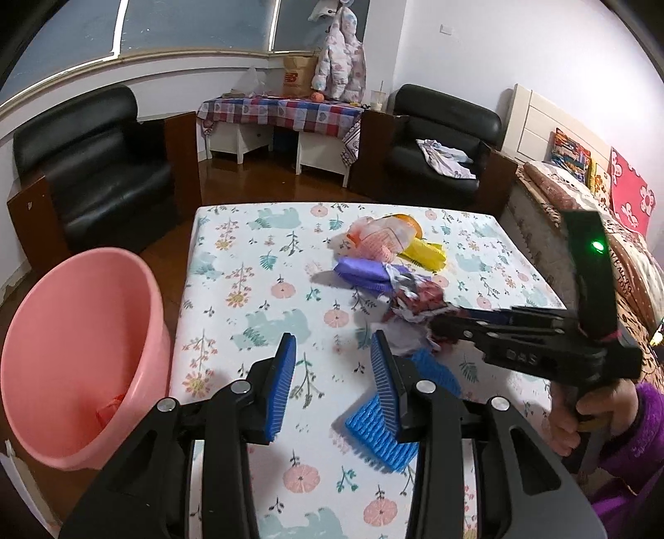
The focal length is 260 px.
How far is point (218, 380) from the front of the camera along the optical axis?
16.3 centimetres

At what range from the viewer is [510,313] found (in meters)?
0.184

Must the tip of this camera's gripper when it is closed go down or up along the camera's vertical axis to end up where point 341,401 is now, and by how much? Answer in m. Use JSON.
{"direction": "down", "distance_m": 0.058}

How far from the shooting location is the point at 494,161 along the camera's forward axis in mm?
1038

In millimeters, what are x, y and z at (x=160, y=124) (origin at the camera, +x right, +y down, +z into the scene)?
(-704, -608, 730)

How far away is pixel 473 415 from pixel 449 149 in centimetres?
170.1

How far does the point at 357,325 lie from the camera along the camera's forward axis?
224 millimetres

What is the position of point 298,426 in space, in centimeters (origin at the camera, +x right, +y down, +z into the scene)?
(-2.4, 10.5, 15.0)

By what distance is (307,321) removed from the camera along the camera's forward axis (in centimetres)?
21.9

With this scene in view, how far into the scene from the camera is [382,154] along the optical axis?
1.293m

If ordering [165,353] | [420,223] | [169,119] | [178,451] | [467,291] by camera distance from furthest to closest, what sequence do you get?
[169,119]
[420,223]
[467,291]
[165,353]
[178,451]

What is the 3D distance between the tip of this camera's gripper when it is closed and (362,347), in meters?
0.085

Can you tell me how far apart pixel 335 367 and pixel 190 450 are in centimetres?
14.2

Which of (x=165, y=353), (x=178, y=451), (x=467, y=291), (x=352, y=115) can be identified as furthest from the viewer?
(x=352, y=115)

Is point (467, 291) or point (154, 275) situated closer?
point (467, 291)

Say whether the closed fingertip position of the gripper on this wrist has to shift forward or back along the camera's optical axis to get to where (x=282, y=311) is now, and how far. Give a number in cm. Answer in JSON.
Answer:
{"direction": "forward", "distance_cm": 9.3}

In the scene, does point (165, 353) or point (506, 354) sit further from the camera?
point (165, 353)

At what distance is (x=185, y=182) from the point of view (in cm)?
98.1

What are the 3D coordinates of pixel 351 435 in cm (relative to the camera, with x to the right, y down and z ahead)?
(1.3, 11.2, 15.0)

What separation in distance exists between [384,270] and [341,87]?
5.930 feet

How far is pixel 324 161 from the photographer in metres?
1.557

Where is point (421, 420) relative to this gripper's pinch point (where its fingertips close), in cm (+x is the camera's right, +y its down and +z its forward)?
(2.7, 1.1, -6.5)

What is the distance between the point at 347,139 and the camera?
1.314 metres

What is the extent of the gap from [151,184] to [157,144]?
197mm

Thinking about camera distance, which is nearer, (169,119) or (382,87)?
(169,119)

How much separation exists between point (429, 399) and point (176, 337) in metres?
0.190

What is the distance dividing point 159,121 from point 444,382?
3.920ft
